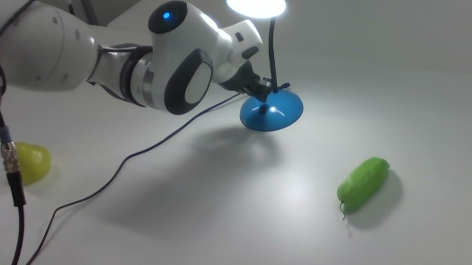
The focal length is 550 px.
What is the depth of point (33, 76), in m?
0.64
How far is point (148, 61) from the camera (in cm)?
87.6
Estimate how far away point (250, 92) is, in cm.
108.2
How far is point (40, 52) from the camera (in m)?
0.63
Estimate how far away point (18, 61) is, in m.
0.61
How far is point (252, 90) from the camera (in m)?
1.08
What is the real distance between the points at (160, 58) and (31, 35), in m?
0.25
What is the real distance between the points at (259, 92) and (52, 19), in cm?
51.4
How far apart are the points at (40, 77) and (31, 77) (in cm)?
1.1
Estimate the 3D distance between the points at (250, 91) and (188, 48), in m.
0.24
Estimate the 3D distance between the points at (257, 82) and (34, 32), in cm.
49.1
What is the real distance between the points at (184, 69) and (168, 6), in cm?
10.4
